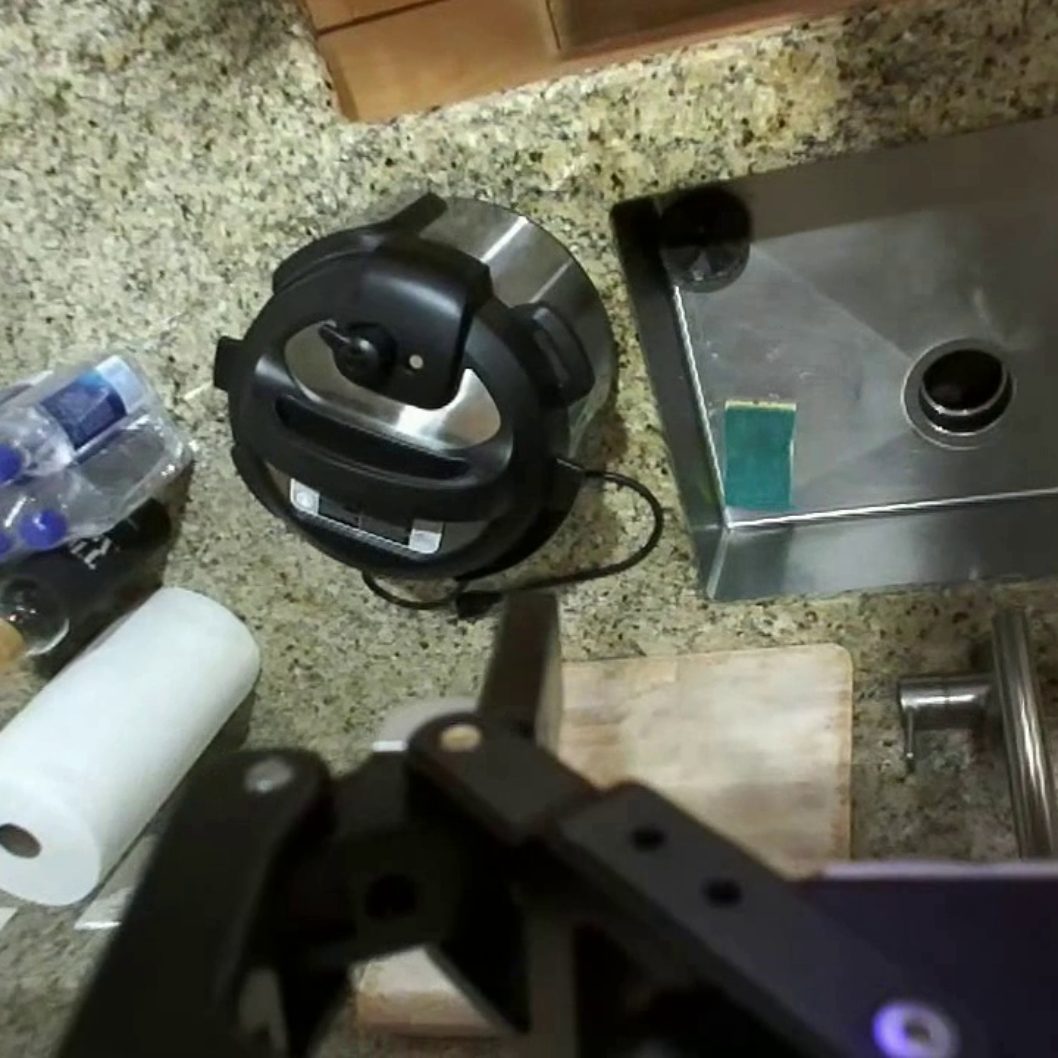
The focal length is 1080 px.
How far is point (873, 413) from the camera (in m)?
1.068
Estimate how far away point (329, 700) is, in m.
1.169
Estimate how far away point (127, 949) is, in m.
0.084
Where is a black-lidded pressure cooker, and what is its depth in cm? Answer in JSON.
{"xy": [412, 376], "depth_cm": 66.7}
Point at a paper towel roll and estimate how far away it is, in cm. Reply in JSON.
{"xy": [53, 798], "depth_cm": 89.2}
